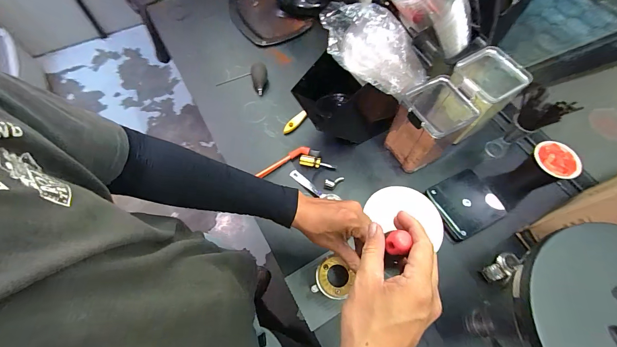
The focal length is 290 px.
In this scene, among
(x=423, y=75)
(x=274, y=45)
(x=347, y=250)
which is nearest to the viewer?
(x=347, y=250)

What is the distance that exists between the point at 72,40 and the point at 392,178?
7.740 feet

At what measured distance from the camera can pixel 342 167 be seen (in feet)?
2.076

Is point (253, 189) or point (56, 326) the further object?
point (253, 189)

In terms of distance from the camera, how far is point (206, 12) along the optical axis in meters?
0.865

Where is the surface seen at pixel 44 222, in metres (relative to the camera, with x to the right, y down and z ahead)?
(-0.172, 0.032, 0.186)

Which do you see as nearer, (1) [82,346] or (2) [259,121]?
(1) [82,346]

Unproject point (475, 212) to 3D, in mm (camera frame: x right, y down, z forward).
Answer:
(335, 79, 574)

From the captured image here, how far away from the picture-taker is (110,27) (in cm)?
193.4

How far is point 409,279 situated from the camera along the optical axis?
24.7 centimetres

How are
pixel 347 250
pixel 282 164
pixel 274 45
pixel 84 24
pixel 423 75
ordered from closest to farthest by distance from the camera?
pixel 347 250
pixel 423 75
pixel 282 164
pixel 274 45
pixel 84 24

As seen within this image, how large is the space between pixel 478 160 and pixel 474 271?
26.5 cm

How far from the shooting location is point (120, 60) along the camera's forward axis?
78.13 inches

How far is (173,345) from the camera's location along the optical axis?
0.838 ft

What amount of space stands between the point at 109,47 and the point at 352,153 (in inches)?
85.33

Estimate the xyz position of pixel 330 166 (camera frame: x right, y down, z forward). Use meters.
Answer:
(0.049, -0.015, 0.627)

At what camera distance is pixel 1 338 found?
0.450 feet

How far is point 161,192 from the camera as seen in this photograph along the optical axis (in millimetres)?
393

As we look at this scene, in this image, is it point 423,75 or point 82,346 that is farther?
point 423,75

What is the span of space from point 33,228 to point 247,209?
0.266 metres

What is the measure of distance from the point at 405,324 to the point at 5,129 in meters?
0.328

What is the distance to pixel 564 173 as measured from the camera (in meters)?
0.540

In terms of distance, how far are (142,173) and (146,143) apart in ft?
0.132
